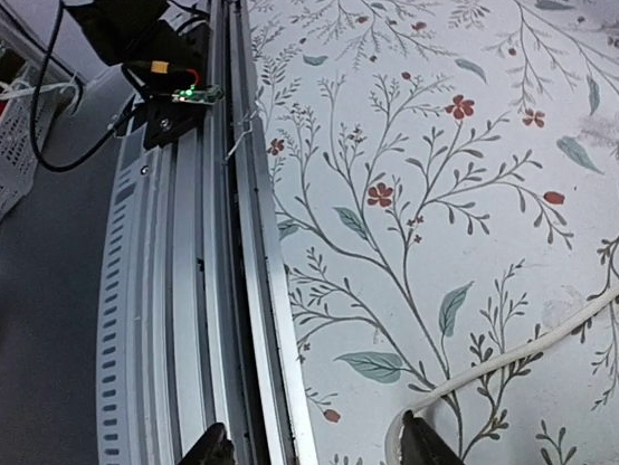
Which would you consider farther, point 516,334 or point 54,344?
point 54,344

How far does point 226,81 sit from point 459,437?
348mm

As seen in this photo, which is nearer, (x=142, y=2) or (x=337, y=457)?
(x=337, y=457)

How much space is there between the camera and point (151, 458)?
198 mm

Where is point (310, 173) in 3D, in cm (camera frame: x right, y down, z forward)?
(0.0, -3.7, 24.2)

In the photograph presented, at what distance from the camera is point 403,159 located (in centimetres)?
21.5

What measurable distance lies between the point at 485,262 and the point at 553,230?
0.128ft

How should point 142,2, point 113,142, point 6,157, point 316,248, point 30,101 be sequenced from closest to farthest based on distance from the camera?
point 316,248, point 142,2, point 113,142, point 6,157, point 30,101

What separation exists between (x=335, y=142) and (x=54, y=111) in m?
0.596

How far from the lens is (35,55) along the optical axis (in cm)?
47.4

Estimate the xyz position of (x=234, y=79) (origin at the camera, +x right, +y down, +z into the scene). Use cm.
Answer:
(-7.3, -14.7, 34.4)

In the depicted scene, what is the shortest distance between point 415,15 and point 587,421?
0.992 ft

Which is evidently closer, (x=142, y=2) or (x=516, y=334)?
(x=516, y=334)

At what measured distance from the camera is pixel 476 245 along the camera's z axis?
0.176 metres

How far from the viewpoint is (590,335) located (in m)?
0.133

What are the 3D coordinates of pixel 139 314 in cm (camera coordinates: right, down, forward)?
(-12.4, 5.9, 25.4)

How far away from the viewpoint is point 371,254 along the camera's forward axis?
0.199 m

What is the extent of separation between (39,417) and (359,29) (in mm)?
451

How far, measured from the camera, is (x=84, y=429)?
233 millimetres

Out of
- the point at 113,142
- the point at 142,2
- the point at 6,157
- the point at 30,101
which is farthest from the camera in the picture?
the point at 30,101

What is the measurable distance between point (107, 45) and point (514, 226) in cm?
34.5

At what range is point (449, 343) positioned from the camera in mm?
162

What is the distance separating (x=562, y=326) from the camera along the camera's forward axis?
0.140 metres
